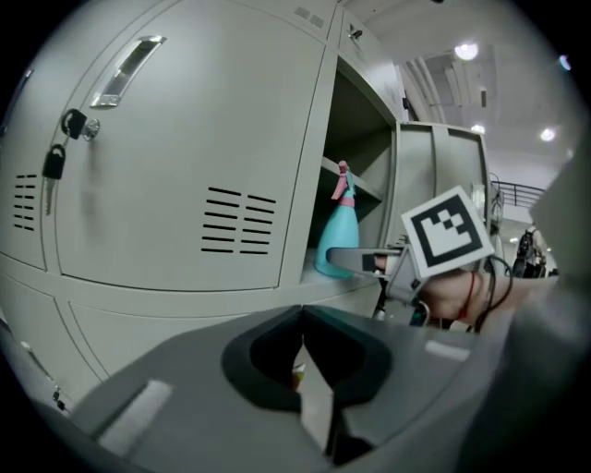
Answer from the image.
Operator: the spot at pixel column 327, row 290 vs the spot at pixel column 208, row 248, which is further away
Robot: The spot at pixel column 327, row 290.
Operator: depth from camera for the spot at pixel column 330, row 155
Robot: 0.555 m.
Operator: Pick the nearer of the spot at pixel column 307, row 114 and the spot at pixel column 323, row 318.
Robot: The spot at pixel column 323, row 318.
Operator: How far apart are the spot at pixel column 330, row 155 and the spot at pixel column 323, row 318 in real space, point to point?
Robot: 0.639 m.
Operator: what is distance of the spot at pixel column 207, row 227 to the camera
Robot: 0.111 m.
